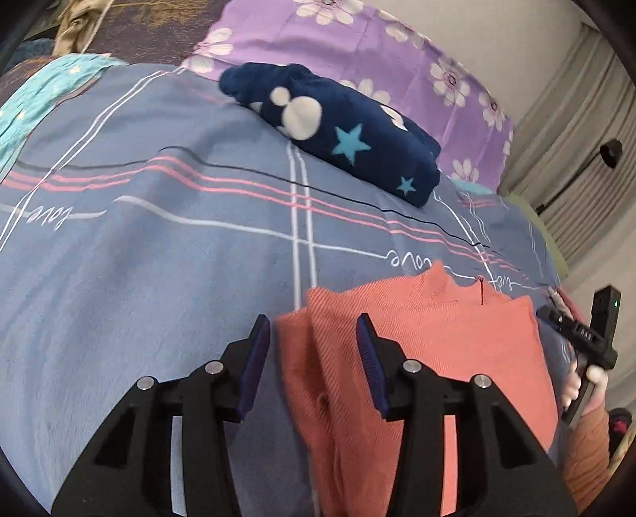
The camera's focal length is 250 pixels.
farther from camera: the spot at pixel (184, 383) or the spot at pixel (349, 321)?
The spot at pixel (349, 321)
Check if the spot at pixel (308, 360) is closer to camera than the spot at pixel (147, 168).
Yes
Between the spot at pixel (213, 245) and the spot at pixel (332, 91), which is nearer the lens?
The spot at pixel (213, 245)
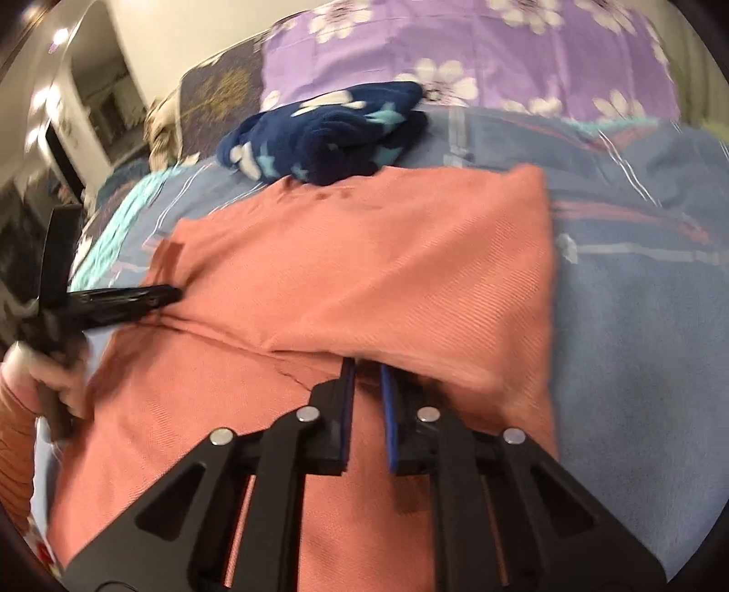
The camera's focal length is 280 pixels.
farther from camera: the spot at pixel (598, 320) or the spot at pixel (202, 334)?
The spot at pixel (202, 334)
Check if the spot at pixel (260, 216) is closer to camera than the spot at pixel (418, 486).
No
Between the spot at pixel (573, 342) and the spot at pixel (320, 99), which is nearer the lens?
The spot at pixel (573, 342)
